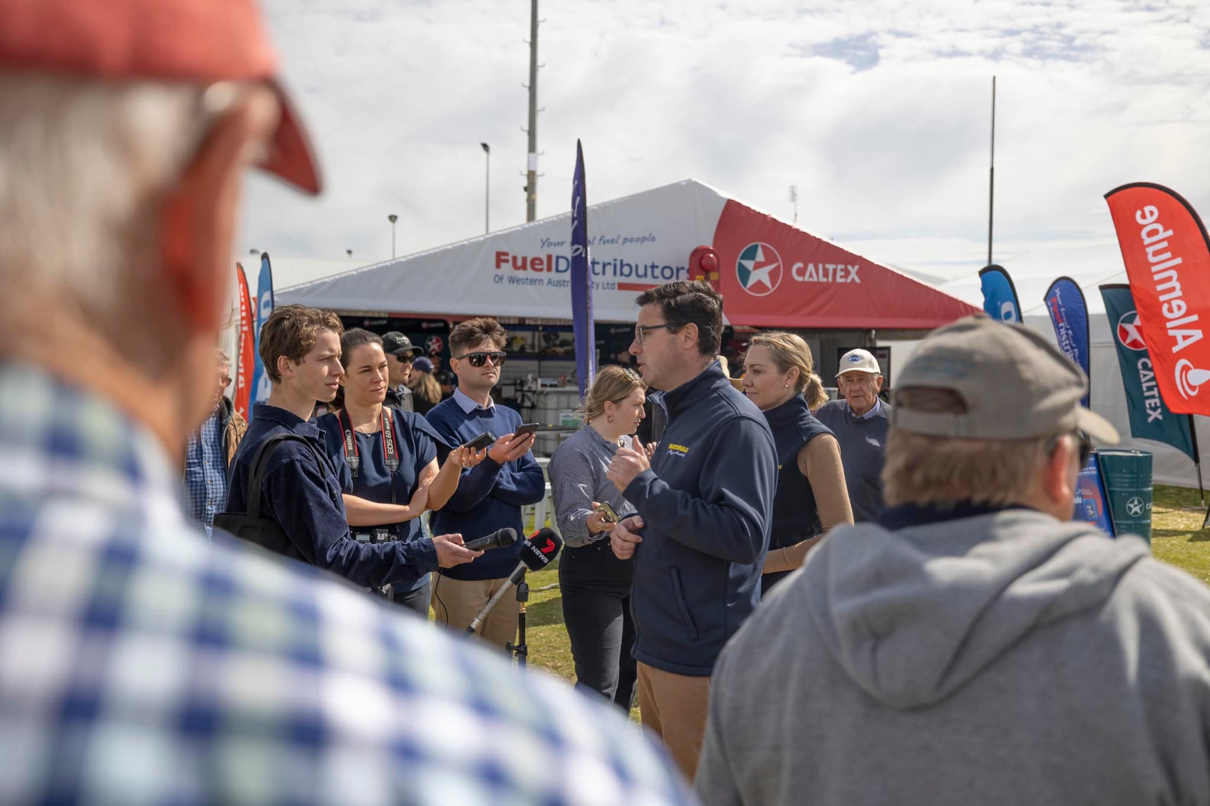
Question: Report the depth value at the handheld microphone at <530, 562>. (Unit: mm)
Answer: 3462

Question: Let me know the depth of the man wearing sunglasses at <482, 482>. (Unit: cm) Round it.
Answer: 363

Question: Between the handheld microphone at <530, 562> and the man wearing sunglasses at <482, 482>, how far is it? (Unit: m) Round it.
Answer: 0.32

